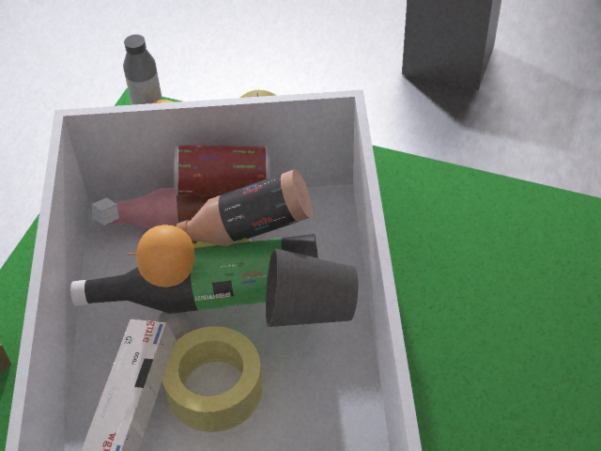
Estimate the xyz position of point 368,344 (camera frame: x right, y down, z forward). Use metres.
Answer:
(0.085, 0.148, 1.177)

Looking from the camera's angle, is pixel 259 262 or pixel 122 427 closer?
pixel 122 427

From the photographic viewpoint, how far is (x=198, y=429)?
1106 millimetres

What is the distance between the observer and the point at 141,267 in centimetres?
106.7

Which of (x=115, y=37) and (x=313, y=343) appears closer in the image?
(x=313, y=343)

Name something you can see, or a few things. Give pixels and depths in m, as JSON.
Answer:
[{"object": "block", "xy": [105, 210], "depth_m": 1.237}, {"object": "cup", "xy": [309, 290], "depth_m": 1.036}]

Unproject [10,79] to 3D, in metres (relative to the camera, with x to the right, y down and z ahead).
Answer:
(-0.782, -0.394, 2.554)

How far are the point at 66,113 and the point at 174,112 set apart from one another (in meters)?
0.14

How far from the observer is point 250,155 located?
3.985 ft

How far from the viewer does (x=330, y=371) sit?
1.15 m

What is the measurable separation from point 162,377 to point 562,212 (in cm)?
59.6

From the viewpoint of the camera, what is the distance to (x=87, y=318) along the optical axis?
47.80 inches

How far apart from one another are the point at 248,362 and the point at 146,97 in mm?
488

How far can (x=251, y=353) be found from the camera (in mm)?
1117

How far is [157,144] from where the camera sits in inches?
49.76

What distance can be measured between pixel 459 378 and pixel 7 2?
2.11 m

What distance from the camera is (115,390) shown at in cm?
105.3

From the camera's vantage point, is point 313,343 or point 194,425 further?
point 313,343
